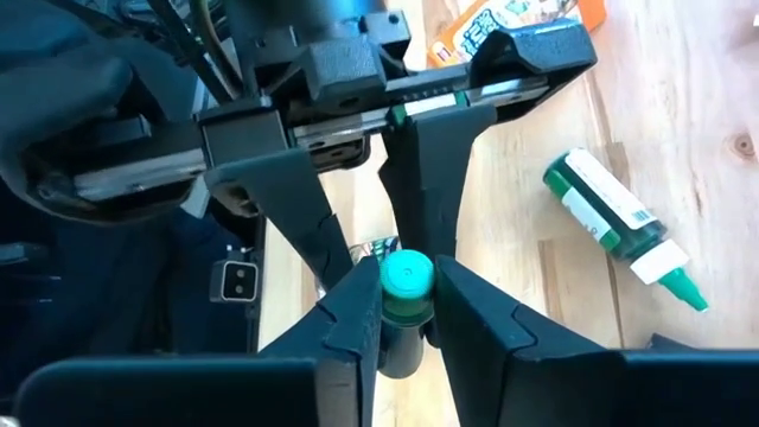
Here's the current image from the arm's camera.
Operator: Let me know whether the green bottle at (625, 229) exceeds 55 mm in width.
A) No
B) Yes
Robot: A)
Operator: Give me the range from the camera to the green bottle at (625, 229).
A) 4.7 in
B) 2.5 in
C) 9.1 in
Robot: C)
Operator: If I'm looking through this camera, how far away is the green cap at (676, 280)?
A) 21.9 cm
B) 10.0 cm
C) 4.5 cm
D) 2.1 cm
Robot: A)
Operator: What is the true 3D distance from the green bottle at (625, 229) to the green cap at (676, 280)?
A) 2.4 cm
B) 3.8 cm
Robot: B)
